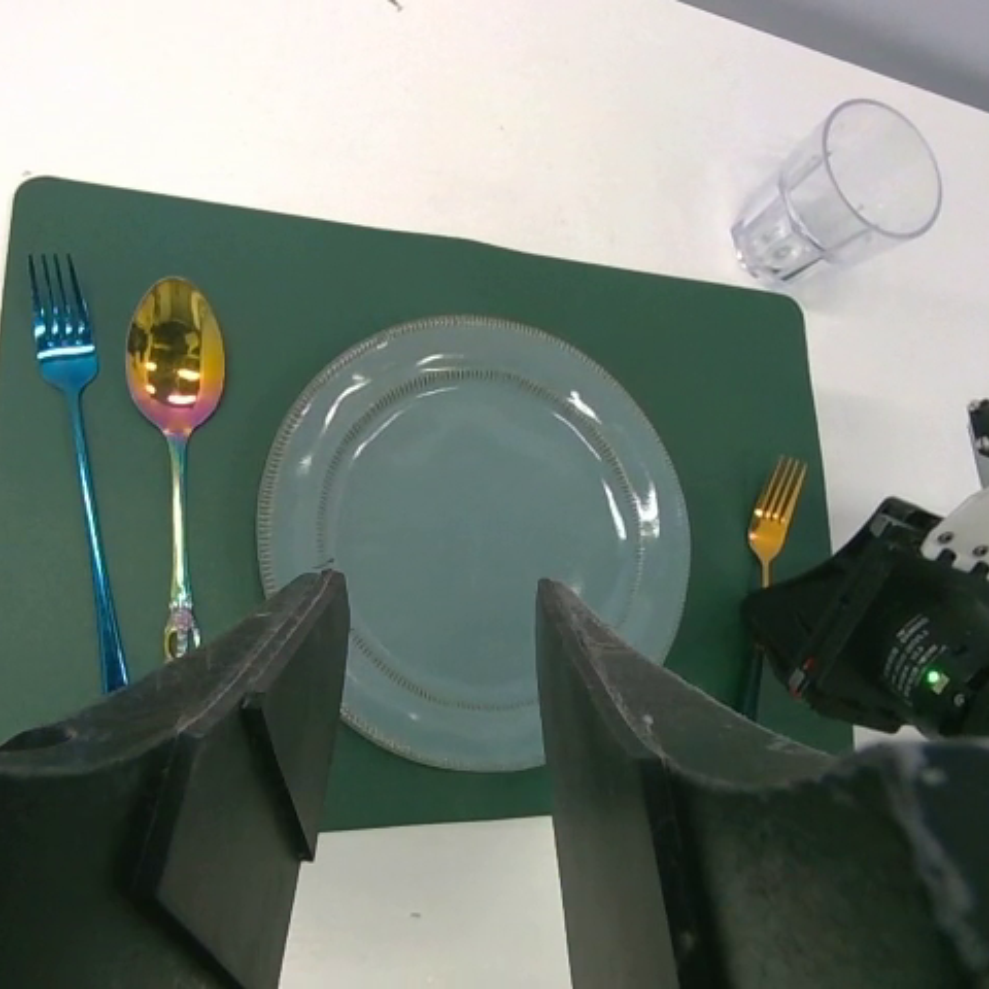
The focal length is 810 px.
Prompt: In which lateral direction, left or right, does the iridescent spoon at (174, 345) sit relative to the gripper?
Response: The iridescent spoon at (174, 345)? left.

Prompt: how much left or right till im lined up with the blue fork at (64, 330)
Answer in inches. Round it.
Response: Probably 7 in left.

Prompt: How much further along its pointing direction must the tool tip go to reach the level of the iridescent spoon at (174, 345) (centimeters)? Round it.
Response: Approximately 19 cm.

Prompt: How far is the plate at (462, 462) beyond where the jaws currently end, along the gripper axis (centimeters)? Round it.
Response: That'd be 19 cm.

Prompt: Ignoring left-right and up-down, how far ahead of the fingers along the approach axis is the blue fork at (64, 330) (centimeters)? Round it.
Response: The blue fork at (64, 330) is 20 cm ahead.

